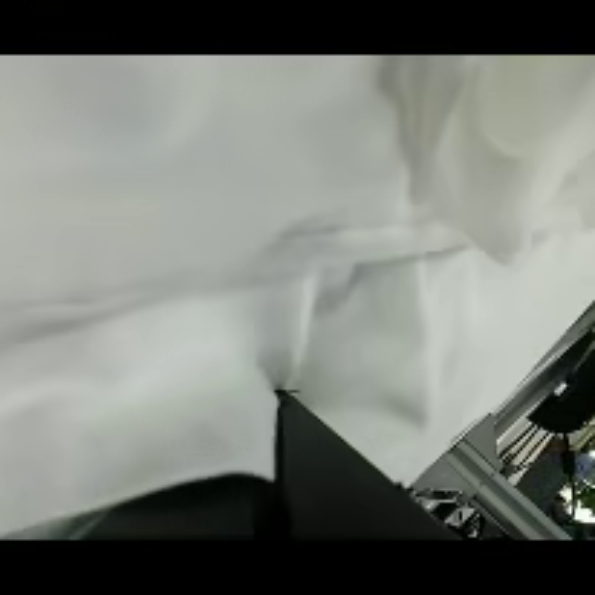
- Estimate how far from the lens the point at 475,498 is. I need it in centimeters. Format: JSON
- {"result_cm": 41.4}
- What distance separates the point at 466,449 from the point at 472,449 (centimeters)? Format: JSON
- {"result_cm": 0.4}
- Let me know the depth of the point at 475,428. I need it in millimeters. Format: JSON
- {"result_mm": 440}
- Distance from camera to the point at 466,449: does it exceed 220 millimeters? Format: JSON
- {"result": true}
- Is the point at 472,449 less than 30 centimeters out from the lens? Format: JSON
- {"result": false}
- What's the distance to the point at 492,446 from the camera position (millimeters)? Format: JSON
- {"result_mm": 434}
